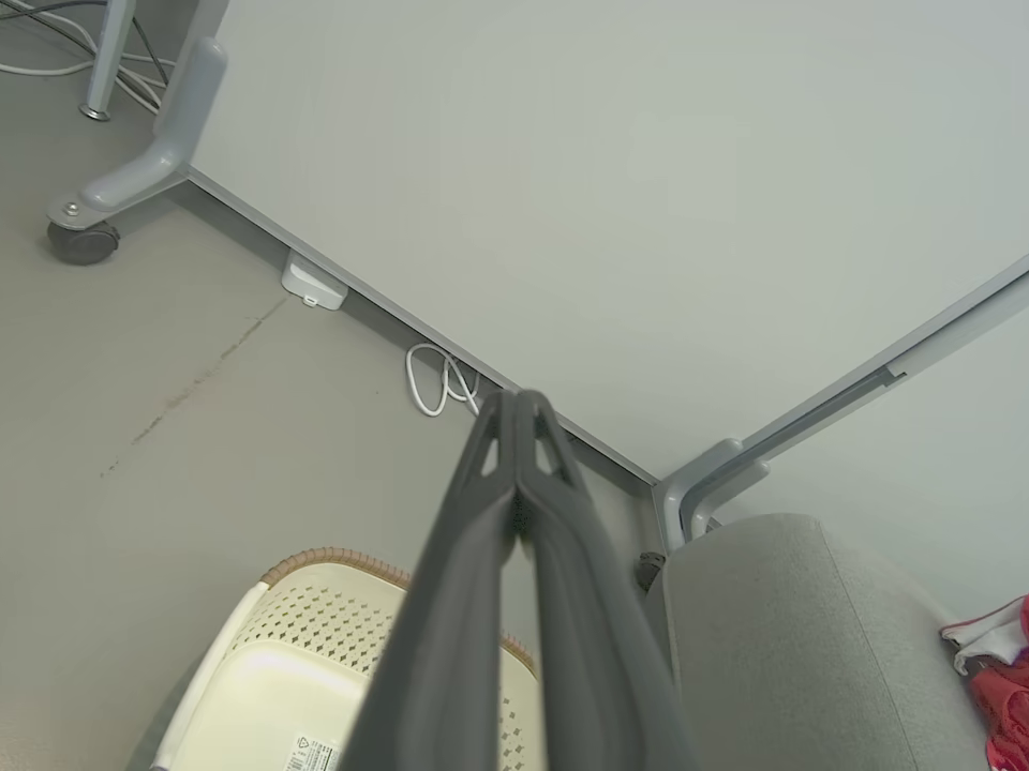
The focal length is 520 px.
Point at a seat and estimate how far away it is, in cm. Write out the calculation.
Position in the image: (788, 641)
Opposite edges: (668, 642), (949, 642)
Apparent size = 949 − 668 = 281 px
Real size ≈ 30.6 cm
Depth = focal length × real size ÷ apparent size = 520 × 30.6 ÷ 281 = 56.6 cm
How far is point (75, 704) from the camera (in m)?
0.369
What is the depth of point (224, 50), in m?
0.606
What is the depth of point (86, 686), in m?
0.379
